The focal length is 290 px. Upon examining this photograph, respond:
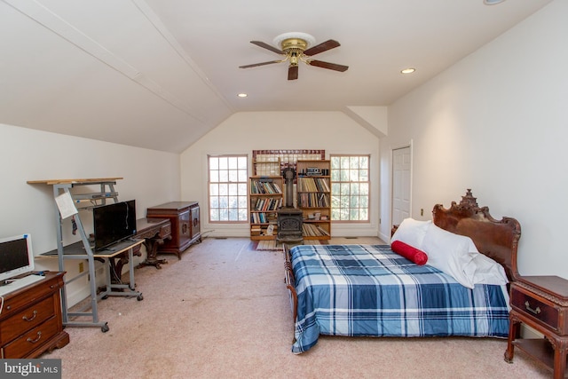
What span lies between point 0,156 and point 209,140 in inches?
162

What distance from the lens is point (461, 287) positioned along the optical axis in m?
2.43

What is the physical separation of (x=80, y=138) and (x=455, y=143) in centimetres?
449

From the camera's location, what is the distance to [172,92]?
12.2 ft

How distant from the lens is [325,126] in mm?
6254

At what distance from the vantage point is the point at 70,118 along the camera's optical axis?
2.91m

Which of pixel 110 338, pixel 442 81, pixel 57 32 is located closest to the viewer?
pixel 57 32

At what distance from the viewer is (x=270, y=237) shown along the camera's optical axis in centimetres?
618

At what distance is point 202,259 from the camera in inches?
191

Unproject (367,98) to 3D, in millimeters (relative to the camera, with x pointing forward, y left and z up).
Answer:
(5180, -1522, 1642)

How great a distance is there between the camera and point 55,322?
2404 millimetres

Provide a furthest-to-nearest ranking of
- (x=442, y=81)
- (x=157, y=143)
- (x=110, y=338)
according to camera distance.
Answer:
1. (x=157, y=143)
2. (x=442, y=81)
3. (x=110, y=338)

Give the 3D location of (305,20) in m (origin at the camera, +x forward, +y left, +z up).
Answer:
(2.50, -0.19, 1.48)

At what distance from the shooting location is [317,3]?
2250mm

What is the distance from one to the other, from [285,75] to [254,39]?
1.11 m

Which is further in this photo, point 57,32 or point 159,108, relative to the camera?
point 159,108

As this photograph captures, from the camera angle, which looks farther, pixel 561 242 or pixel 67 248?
pixel 67 248

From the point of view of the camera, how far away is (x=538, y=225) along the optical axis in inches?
94.3

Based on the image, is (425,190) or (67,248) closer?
(67,248)

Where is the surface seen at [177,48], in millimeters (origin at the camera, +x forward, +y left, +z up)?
(2896, 1085, 1432)

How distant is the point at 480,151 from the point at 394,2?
1831mm

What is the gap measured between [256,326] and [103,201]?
2330 mm

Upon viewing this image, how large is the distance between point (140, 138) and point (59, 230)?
2.05 meters
